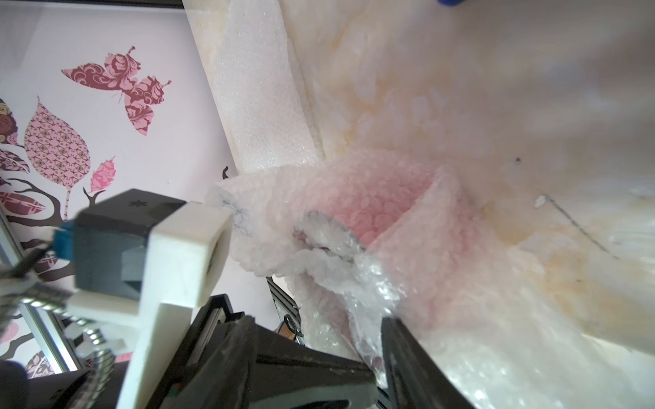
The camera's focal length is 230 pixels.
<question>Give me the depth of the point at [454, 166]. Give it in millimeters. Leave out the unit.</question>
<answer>144</answer>
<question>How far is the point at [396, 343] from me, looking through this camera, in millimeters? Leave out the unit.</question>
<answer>78</answer>
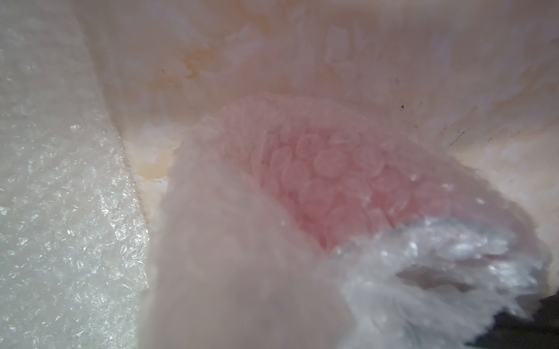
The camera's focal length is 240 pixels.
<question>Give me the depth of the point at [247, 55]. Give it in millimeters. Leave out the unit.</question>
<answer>115</answer>
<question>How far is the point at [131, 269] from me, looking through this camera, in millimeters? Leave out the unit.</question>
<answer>152</answer>
